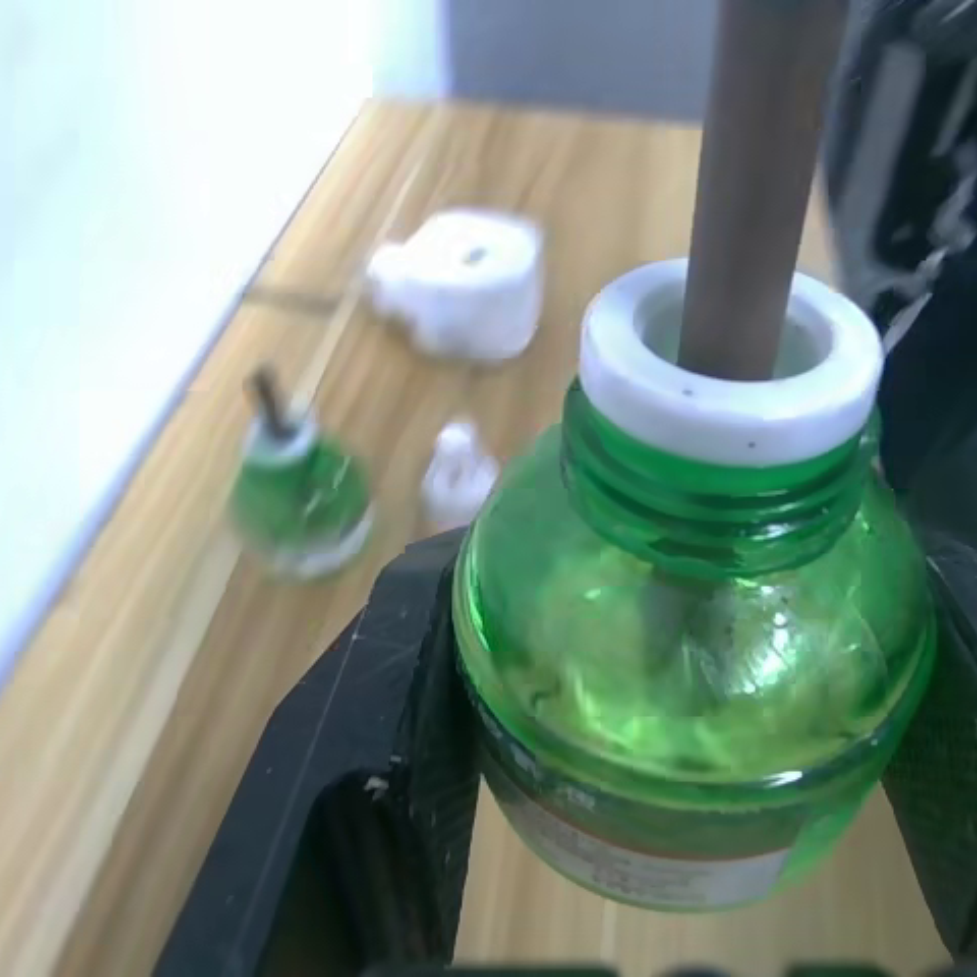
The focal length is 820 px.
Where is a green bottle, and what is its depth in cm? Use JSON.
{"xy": [697, 619], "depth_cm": 6.2}
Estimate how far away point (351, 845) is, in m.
0.060
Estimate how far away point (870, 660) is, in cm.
6.6
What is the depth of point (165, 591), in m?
0.289
